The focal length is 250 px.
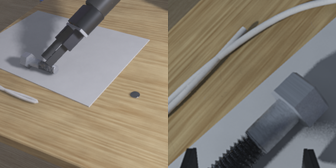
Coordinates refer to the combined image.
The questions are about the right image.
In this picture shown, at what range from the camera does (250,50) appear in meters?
0.224

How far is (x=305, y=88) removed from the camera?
0.149 meters

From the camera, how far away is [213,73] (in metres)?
0.226

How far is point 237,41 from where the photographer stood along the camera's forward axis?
223mm

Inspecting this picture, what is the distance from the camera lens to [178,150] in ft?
0.649

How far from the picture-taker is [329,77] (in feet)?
0.599

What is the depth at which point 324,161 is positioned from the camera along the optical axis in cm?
15.6

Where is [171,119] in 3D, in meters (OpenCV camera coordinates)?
(-0.070, 0.031, 0.216)

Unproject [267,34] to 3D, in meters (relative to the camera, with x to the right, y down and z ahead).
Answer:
(0.015, -0.045, 0.227)

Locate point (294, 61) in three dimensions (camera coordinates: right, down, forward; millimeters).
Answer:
(34, -18, 199)

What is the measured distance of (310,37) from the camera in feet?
0.686

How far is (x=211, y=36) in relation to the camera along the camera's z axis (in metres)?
0.252
